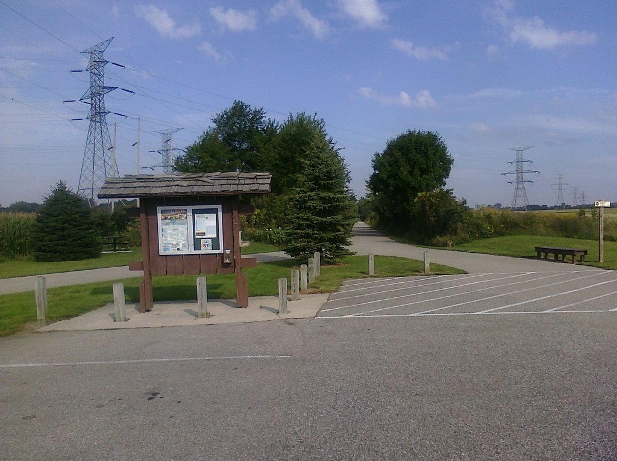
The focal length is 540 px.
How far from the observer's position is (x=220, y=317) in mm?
11172

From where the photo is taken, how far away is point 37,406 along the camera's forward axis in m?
5.79

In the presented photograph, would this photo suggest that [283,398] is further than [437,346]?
No

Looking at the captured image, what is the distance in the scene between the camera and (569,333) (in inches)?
340

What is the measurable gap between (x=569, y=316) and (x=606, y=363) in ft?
12.2

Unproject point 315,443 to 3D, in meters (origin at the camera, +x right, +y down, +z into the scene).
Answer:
(0.06, 1.78, 4.50)

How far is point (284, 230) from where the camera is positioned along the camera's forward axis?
37.2m

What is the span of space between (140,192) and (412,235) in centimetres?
3558

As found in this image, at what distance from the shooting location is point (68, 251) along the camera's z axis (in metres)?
28.9

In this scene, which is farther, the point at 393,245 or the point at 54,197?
the point at 393,245

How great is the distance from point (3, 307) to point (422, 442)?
12.0 meters

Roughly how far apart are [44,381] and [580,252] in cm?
2007

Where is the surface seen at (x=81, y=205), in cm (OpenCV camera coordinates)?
(-1282, -141, 3052)

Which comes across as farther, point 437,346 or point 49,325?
point 49,325

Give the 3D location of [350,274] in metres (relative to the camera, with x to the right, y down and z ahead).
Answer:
(1.47, 1.53, 18.77)

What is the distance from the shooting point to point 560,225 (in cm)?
3403

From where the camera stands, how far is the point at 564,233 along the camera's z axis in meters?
33.7

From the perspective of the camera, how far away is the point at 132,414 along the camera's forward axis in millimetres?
5414

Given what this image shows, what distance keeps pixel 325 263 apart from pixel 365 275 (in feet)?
14.1

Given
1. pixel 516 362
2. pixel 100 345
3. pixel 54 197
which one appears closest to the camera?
pixel 516 362

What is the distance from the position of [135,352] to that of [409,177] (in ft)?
154

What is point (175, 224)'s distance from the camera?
12117 mm

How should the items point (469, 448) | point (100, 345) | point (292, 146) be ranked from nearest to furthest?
point (469, 448) < point (100, 345) < point (292, 146)
